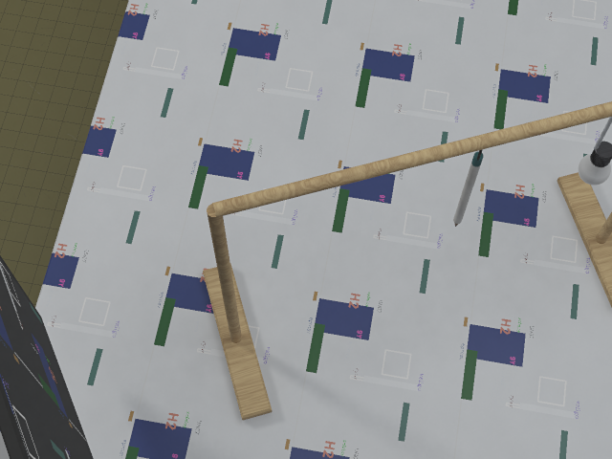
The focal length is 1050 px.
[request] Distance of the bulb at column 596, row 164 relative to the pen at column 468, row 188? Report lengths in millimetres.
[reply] 112 mm
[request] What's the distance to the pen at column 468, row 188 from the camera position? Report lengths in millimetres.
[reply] 869 mm
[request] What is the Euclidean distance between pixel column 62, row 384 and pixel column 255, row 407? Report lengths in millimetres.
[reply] 193 mm
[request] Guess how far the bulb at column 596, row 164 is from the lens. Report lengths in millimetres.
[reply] 879 mm
